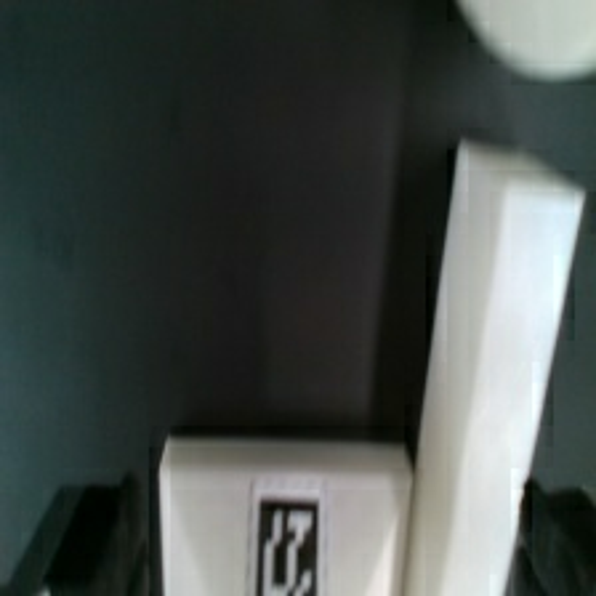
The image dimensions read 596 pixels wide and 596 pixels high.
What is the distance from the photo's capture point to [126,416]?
14.6cm

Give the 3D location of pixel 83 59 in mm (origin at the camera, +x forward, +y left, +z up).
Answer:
(121, 63, 38)

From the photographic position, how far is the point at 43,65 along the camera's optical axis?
0.121 metres

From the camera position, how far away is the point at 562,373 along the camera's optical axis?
0.151 m

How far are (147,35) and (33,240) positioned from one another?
0.052 metres

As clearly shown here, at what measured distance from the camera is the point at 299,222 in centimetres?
13.4

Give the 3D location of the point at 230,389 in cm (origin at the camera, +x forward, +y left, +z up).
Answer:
(14.5, 2.5, -1.9)

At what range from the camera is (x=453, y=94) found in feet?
0.421

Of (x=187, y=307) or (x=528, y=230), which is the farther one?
(x=187, y=307)

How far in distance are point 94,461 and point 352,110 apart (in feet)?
0.366

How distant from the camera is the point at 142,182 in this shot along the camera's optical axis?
12.9 centimetres

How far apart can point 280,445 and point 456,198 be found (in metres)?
0.075

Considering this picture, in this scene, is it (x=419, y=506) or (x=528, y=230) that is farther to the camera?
(x=419, y=506)

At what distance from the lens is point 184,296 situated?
0.138 metres

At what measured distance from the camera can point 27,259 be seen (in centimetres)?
13.3

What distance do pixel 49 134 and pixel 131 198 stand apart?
25 mm

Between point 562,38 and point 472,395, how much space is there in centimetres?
5.5

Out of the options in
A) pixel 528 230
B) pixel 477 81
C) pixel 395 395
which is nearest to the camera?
pixel 528 230

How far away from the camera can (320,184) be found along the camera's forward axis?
0.132 metres

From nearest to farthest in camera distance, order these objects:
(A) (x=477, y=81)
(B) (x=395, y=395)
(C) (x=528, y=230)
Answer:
1. (C) (x=528, y=230)
2. (A) (x=477, y=81)
3. (B) (x=395, y=395)

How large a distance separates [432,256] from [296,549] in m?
0.071

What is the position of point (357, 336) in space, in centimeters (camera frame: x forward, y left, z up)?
(14.3, -1.9, -0.8)

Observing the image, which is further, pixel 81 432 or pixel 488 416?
pixel 81 432
